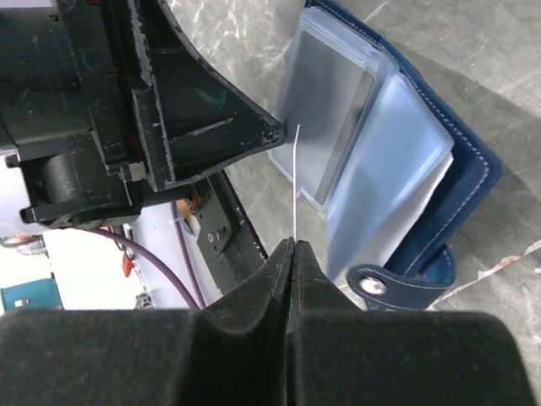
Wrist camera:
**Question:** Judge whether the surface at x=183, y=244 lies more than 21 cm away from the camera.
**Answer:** Yes

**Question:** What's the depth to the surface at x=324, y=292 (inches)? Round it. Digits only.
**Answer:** 3

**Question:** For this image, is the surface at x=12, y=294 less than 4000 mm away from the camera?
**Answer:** Yes

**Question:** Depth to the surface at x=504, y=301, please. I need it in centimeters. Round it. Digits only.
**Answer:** 15

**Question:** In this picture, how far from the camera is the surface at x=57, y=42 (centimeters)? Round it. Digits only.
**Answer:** 16

